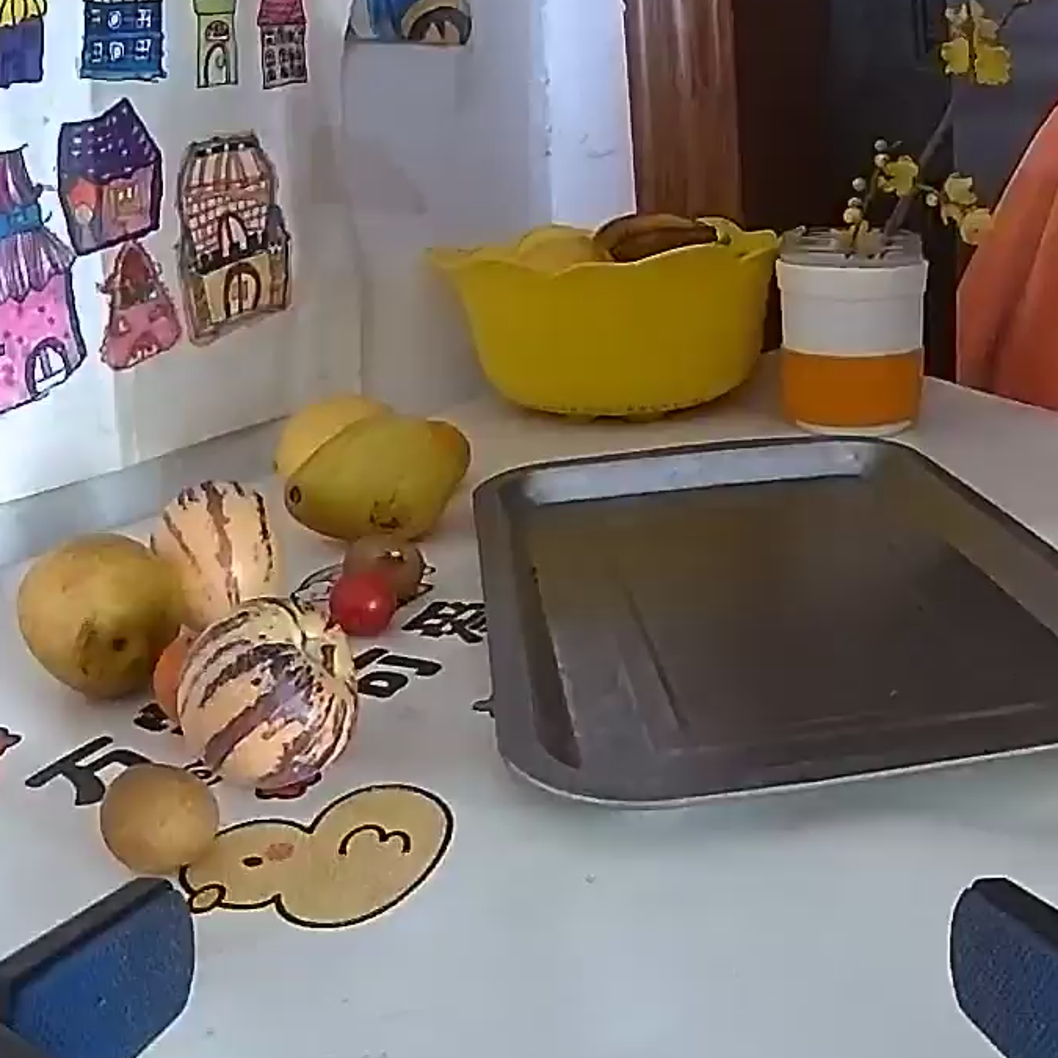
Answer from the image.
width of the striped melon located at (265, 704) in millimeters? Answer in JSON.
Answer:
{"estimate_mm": 46}
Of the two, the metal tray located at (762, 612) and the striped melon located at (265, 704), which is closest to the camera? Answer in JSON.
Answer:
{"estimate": "striped melon"}
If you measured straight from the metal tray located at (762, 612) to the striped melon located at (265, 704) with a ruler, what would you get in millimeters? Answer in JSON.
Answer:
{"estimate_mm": 190}
